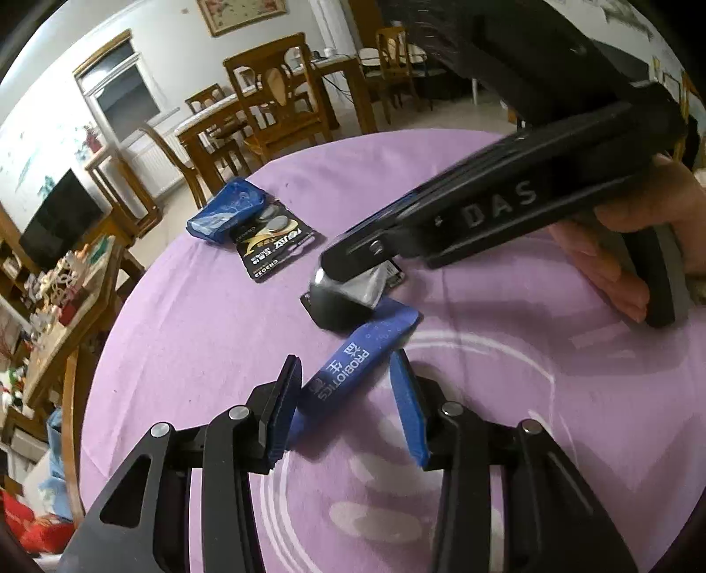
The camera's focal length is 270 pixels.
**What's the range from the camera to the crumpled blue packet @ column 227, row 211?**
~24.3 centimetres.

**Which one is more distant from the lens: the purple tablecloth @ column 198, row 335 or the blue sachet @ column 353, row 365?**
The purple tablecloth.

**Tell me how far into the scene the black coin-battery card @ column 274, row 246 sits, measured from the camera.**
~21.3 centimetres.

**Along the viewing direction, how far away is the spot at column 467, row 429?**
~6.6 centimetres.

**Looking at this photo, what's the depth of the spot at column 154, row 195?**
~257.8 centimetres.

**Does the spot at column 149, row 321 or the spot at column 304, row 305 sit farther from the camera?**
The spot at column 149, row 321.

